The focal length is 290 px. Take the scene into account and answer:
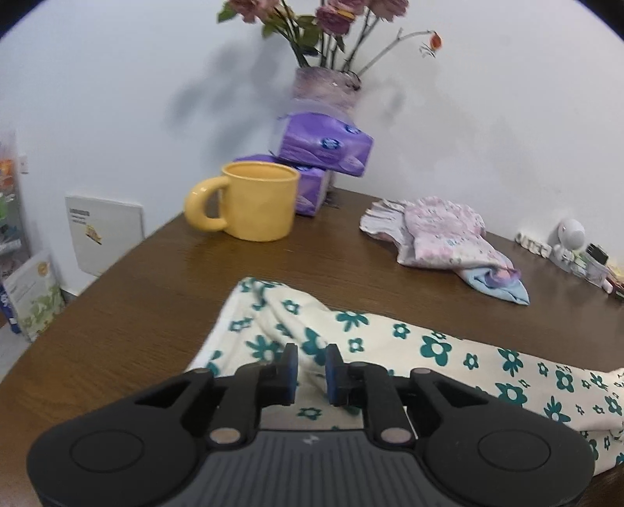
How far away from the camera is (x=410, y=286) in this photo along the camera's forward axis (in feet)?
1.046

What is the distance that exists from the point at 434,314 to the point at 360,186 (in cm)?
42.5

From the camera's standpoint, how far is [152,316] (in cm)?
20.9

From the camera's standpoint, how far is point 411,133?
1.776 feet

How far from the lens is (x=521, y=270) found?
449 millimetres

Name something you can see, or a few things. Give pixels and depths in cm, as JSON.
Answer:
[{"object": "yellow mug", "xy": [249, 203], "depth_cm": 31.1}]

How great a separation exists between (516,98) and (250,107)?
2.019 ft

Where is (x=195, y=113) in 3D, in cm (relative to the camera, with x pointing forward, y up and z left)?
(57.7, 41.2, 28.3)

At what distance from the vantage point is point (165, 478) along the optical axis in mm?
42

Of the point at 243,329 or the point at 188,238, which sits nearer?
the point at 243,329

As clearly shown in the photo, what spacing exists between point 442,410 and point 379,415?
0.018 m

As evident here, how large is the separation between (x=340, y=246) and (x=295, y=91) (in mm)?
317

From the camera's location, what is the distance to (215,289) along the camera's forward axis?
0.252m

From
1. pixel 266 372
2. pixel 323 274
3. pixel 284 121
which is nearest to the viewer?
pixel 266 372

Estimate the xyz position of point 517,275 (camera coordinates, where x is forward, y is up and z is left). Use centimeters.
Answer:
(38.6, 1.1, -33.3)

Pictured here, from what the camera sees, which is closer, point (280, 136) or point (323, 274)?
point (323, 274)

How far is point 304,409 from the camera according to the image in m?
0.159

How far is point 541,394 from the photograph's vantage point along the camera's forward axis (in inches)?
6.76
